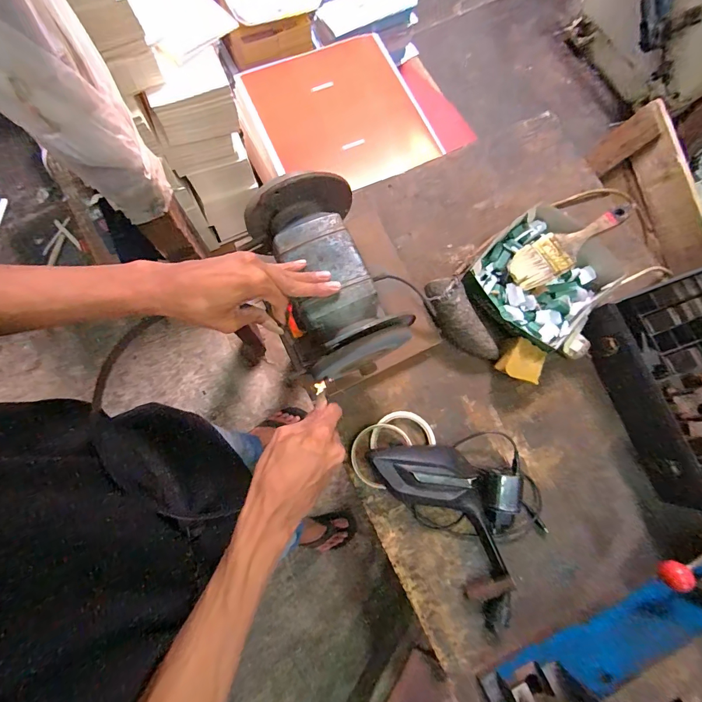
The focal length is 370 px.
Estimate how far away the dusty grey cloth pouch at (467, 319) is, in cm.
53.5
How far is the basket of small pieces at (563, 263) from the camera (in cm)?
55.7
